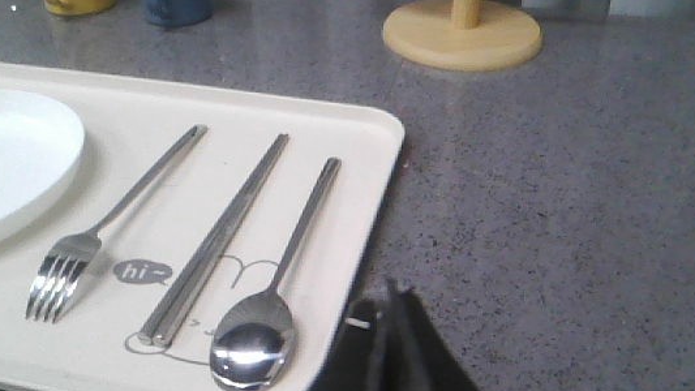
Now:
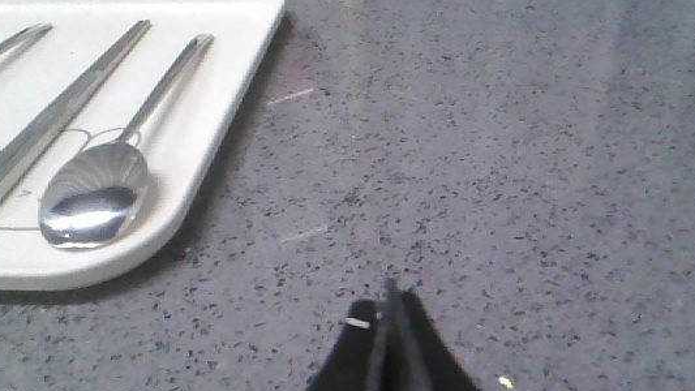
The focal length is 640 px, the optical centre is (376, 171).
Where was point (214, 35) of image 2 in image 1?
[343, 160]
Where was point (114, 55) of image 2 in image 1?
[259, 174]
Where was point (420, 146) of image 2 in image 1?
[512, 322]
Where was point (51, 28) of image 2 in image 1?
[207, 130]
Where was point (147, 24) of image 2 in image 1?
[286, 138]
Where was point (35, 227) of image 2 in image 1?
[205, 362]
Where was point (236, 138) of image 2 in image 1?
[358, 286]
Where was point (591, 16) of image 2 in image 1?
[681, 182]
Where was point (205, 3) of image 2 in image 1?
[334, 118]
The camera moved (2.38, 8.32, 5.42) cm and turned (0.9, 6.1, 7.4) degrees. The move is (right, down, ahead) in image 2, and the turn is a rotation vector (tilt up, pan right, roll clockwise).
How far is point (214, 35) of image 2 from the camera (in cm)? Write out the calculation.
In image 1: (343, 160)
Lens distortion: small
Without the rotation = (343, 160) rotated by (-0.9, -6.1, -7.4) degrees = (274, 179)
Disparity in y = 179 - 35 = 144 px
Pixels from centre = 179 - 171 = 8 px
Depth = (focal length * move down - pixels from centre * move ahead) / disparity = (640 * 8.32 - 8 * 5.42) / 144 = (5324.8 - 43.36) / 144 = 5281.44 / 144 = 36.7 cm
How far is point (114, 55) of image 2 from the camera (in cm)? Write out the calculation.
In image 1: (259, 174)
Lens distortion: small
Without the rotation = (259, 174) rotated by (-0.9, -6.1, -7.4) degrees = (189, 204)
Disparity in y = 204 - 55 = 149 px
Pixels from centre = 204 - 171 = 33 px
Depth = (focal length * move down - pixels from centre * move ahead) / disparity = (640 * 8.32 - 33 * 5.42) / 149 = (5324.8 - 178.86) / 149 = 5145.94 / 149 = 34.5 cm
